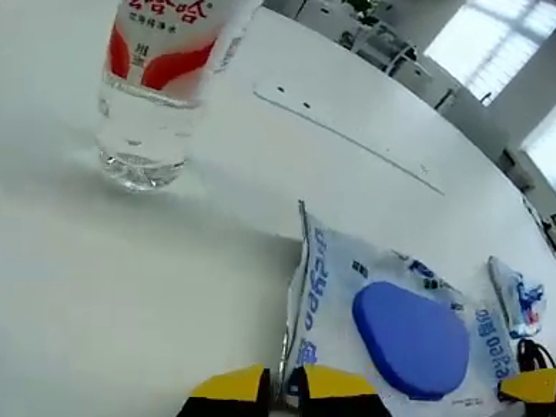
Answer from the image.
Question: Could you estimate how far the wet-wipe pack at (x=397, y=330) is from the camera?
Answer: Close to 16 cm.

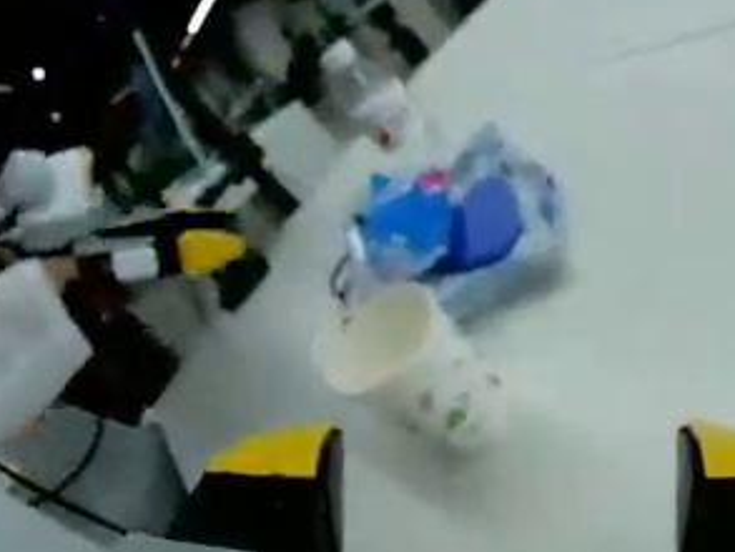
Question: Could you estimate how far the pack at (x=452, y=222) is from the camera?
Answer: Close to 44 cm.

